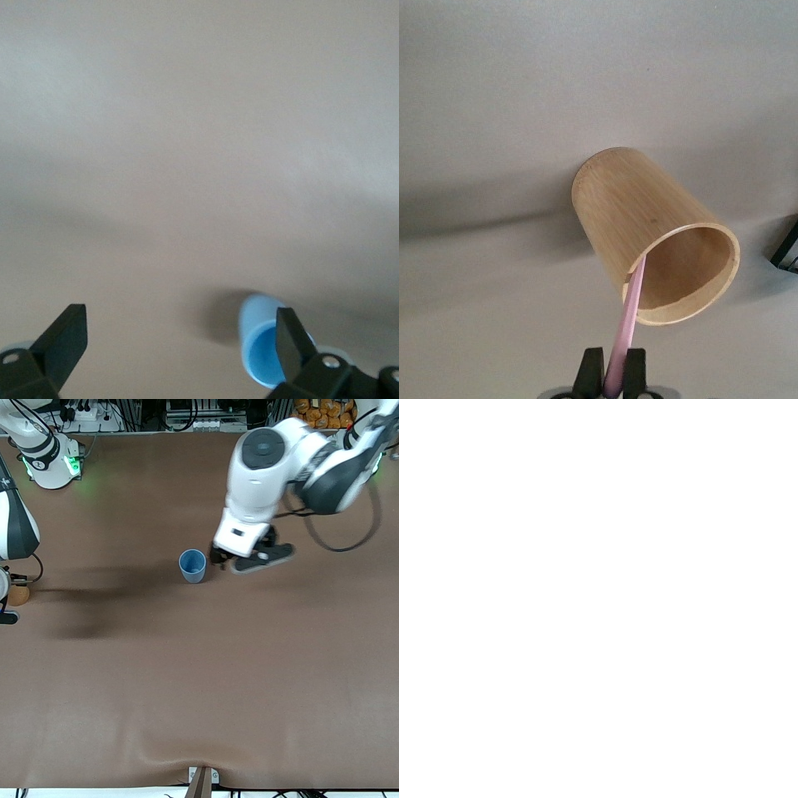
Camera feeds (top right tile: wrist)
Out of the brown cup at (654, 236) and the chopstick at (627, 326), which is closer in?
chopstick
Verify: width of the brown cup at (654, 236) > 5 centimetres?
yes
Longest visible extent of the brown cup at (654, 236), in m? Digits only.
0.148
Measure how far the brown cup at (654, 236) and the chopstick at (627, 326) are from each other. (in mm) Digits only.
67
